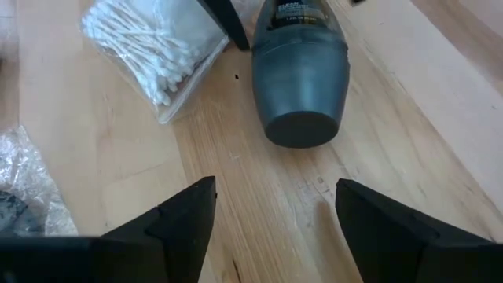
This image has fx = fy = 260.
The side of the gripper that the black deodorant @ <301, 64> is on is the right.
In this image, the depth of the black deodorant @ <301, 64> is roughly 106 mm.
